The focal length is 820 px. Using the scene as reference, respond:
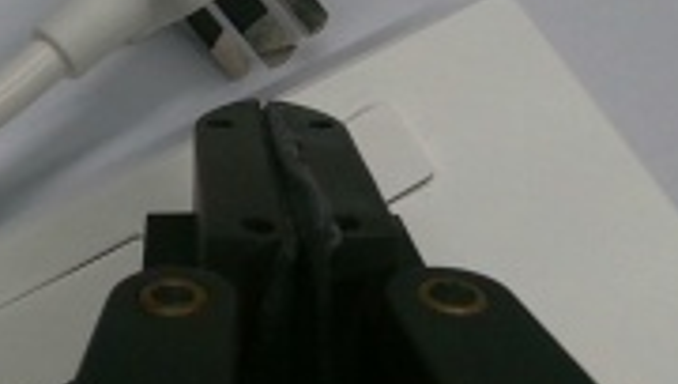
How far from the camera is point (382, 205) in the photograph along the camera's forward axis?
0.084m

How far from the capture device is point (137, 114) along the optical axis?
143mm

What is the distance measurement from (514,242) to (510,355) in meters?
0.059

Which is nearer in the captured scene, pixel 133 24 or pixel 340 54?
pixel 133 24

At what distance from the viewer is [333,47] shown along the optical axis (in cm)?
15.8

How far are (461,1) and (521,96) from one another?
0.041 metres

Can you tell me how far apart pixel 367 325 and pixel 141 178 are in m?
0.043

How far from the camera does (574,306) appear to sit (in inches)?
4.97

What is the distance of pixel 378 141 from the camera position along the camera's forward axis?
0.411 feet

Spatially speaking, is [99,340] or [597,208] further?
[597,208]

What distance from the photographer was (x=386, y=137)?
12.6 cm

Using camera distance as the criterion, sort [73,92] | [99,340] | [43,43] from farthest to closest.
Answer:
[73,92], [43,43], [99,340]

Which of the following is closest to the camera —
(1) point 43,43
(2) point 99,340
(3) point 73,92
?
(2) point 99,340

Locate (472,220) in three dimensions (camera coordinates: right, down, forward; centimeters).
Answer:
(1.9, 0.4, 12.6)

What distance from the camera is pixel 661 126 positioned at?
0.175m

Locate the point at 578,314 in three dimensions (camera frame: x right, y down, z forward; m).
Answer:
(0.034, 0.018, 0.126)

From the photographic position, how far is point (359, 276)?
7.9cm

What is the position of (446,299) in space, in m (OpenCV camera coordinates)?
(0.009, 0.010, 0.077)

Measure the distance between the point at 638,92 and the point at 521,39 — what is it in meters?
0.047

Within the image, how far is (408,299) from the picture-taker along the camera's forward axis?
7.5 cm

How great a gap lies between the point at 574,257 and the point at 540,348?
61 millimetres

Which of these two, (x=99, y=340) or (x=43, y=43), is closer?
(x=99, y=340)
